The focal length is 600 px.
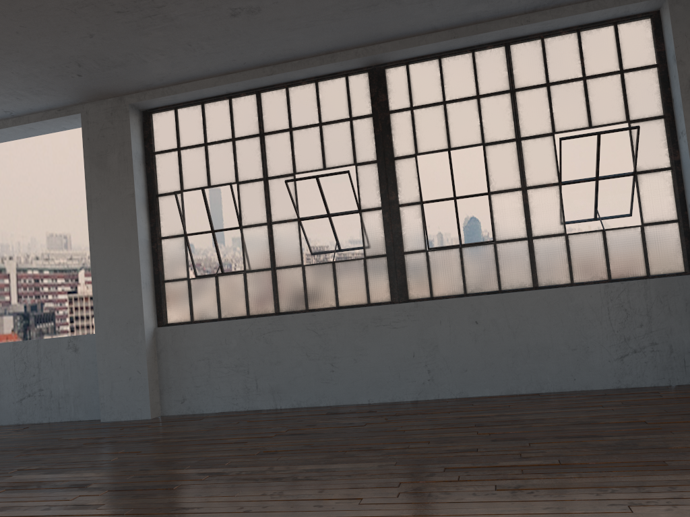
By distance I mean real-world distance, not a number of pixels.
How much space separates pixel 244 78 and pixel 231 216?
134 centimetres

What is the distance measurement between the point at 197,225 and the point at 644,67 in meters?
4.37

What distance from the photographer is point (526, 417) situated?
13.6 ft

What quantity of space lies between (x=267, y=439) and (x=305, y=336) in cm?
157

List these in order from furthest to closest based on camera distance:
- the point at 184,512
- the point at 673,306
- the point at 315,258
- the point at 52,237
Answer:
the point at 315,258 → the point at 52,237 → the point at 673,306 → the point at 184,512

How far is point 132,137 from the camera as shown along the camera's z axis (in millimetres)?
6053

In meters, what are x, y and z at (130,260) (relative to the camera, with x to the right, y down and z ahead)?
(-2.14, -0.15, 5.96)

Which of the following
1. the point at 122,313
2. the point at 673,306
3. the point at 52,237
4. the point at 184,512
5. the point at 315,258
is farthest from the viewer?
the point at 315,258

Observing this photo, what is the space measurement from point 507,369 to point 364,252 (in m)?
1.67

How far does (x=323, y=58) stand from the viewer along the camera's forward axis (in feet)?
18.3

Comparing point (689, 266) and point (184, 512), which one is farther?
point (689, 266)

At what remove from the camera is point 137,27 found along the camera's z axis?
15.6ft

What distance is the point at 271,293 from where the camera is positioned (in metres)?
5.87

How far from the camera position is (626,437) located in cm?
330

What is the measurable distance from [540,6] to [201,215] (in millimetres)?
3646

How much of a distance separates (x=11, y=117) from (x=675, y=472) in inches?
266

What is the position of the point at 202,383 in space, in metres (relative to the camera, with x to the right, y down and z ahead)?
(-1.41, 1.07, 5.91)

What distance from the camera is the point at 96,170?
6.11m

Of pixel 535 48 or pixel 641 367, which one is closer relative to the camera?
pixel 641 367

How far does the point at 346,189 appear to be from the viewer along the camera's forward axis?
218 inches

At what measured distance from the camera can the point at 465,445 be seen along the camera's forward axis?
3482mm

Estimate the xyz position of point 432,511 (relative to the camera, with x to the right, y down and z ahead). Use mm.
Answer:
(350, 950, 2395)

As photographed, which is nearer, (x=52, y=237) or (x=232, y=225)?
(x=232, y=225)
